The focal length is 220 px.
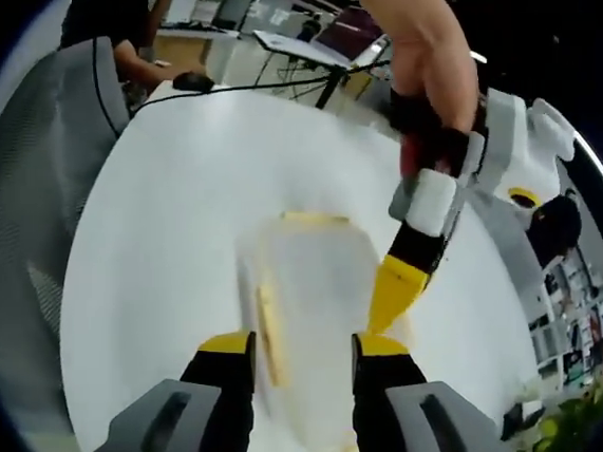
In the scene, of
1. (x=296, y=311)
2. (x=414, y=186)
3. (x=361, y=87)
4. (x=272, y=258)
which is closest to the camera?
(x=414, y=186)

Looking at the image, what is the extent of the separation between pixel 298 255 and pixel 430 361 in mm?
231

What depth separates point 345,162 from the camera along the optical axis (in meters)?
0.434

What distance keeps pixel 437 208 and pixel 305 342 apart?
162mm

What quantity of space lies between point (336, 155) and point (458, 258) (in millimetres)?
364

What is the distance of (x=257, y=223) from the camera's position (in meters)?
0.249

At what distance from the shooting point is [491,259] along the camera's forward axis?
1.833 feet

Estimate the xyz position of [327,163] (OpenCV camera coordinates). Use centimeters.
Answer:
(4.9, -11.6, 40.0)

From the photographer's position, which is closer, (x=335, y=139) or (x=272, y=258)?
(x=272, y=258)

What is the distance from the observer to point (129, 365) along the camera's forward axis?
0.358 feet

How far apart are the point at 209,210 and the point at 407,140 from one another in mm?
206

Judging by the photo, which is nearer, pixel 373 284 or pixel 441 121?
pixel 441 121

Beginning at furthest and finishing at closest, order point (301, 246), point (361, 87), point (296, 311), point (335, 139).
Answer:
point (361, 87) → point (335, 139) → point (301, 246) → point (296, 311)

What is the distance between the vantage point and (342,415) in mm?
150

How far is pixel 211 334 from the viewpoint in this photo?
159 mm

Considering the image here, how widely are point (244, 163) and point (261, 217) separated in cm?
9.9

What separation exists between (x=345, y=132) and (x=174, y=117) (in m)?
0.417

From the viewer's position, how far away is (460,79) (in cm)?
8.3

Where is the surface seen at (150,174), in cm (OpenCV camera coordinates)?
(-18.5, -6.5, 22.5)

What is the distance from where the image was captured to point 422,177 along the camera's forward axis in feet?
0.330

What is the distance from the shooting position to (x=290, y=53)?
0.442m

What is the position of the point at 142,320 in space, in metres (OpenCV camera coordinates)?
(-0.132, 0.076, 0.137)

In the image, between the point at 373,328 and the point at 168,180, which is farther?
the point at 168,180
